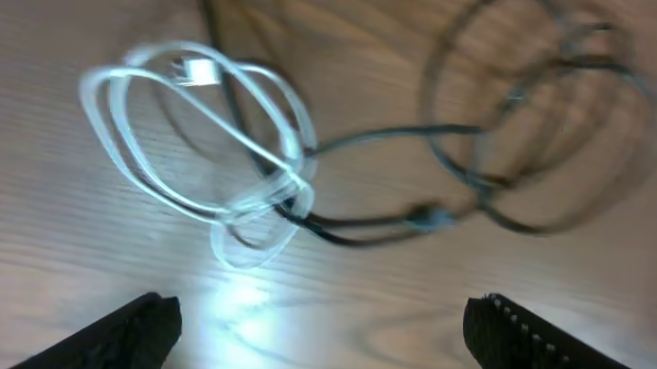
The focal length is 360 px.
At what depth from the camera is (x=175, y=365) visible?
276 mm

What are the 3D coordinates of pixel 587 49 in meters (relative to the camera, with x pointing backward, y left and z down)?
(-0.262, -0.189, -0.099)

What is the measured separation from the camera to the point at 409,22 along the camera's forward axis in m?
0.225

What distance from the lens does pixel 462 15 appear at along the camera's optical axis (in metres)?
0.231

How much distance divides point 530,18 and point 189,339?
0.338 m

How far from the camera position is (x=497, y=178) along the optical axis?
0.934 ft

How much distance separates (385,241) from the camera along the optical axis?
0.921 feet

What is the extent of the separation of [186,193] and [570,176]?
1.001ft

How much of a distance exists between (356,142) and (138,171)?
0.459ft

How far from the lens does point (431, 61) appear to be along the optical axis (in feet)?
0.779

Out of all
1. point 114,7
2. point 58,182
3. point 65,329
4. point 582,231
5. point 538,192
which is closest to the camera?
point 114,7

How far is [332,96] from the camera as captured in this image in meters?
0.230

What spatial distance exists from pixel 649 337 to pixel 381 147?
17.01 inches

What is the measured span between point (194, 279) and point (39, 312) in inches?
4.01

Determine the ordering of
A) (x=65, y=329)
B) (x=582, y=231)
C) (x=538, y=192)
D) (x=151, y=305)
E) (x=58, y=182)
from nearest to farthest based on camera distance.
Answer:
(x=151, y=305), (x=58, y=182), (x=65, y=329), (x=538, y=192), (x=582, y=231)

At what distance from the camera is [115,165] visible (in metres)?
0.213

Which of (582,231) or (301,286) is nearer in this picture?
(301,286)

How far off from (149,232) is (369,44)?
187 millimetres

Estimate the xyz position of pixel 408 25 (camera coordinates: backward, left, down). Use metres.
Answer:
(-0.226, -0.050, -0.100)

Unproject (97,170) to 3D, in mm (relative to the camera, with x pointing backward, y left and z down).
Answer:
(-211, 138, -9)

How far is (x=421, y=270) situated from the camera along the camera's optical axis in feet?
0.985

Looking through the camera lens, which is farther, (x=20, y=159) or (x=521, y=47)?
(x=521, y=47)

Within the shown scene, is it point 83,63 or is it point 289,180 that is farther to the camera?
point 289,180
